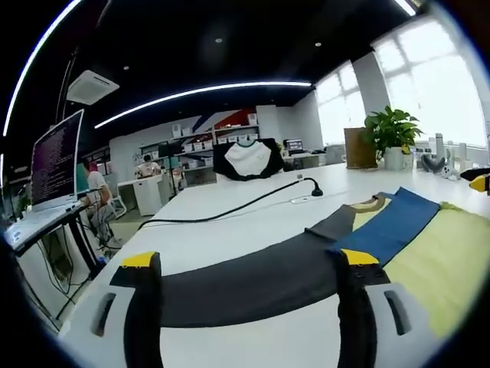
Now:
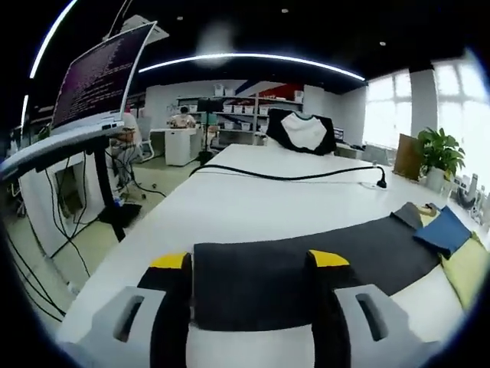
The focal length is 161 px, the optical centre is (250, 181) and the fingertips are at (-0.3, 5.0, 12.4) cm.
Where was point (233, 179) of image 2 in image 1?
[171, 229]
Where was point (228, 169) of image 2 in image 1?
[165, 221]
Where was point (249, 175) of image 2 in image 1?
[182, 223]
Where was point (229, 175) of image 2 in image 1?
[167, 227]
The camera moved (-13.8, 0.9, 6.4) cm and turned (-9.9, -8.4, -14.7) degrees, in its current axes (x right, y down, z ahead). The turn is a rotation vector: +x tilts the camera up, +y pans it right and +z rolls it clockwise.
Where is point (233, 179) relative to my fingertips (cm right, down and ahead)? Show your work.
Same point in image 1: (171, 229)
Lens distortion: too large to triangulate
Depth by eye: about 33.3 cm
Right of the camera: about -3.7 cm
Down from the camera: about -0.4 cm
From the fingertips = (right, down, depth) - fingertips = (-3.7, -0.4, 33.3) - (-0.3, 5.0, 12.4) = (-3.4, -5.4, 20.9) cm
Is that point where the fingertips would close? no
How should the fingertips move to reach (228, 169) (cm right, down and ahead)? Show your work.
Same point in image 1: (165, 221)
Lens distortion: too large to triangulate
Depth by eye: about 36.5 cm
Right of the camera: about -5.1 cm
Down from the camera: about -2.9 cm
From the fingertips = (right, down, depth) - fingertips = (-5.1, -2.9, 36.5) - (-0.3, 5.0, 12.4) = (-4.8, -7.9, 24.1) cm
Is that point where the fingertips would close? no
